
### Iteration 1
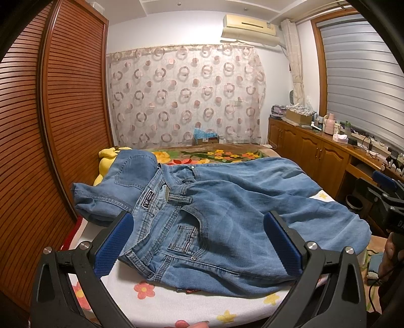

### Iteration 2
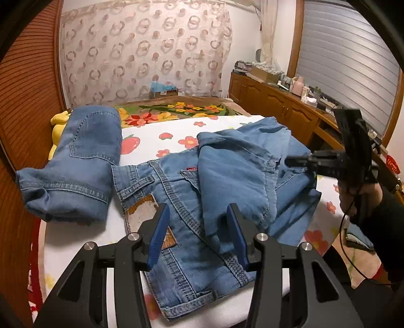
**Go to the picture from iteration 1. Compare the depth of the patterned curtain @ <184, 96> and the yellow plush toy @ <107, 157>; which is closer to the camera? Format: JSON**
{"estimate": "yellow plush toy"}

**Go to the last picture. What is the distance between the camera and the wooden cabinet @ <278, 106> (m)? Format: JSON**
{"estimate_m": 1.38}

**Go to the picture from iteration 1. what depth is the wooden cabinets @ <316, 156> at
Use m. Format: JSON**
{"estimate_m": 1.24}

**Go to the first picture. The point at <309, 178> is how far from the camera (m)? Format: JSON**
{"estimate_m": 0.43}

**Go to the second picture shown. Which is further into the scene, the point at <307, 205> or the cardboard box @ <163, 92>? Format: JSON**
{"estimate": "cardboard box @ <163, 92>"}

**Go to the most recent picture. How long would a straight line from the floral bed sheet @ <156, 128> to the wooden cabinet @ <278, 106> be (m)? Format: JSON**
{"estimate_m": 1.47}

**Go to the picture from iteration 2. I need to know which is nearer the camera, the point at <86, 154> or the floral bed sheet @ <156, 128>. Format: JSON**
{"estimate": "point at <86, 154>"}

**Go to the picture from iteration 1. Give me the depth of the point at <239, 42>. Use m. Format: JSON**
{"estimate_m": 1.59}

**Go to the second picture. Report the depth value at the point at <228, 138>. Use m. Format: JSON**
{"estimate_m": 0.28}

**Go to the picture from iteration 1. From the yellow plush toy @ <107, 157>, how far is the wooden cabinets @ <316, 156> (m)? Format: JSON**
{"estimate_m": 1.83}

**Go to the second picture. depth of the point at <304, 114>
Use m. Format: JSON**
{"estimate_m": 1.11}

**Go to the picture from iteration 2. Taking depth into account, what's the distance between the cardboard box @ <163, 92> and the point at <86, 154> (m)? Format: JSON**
{"estimate_m": 1.72}

